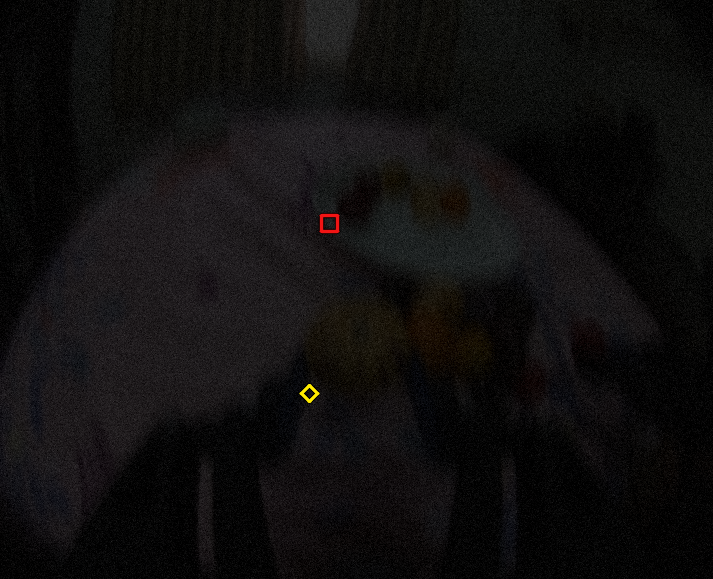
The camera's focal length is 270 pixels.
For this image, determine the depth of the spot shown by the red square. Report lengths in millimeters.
Around 286 mm

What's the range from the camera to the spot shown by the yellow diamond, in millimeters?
Around 170 mm

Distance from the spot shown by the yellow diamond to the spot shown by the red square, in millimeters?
Around 179 mm

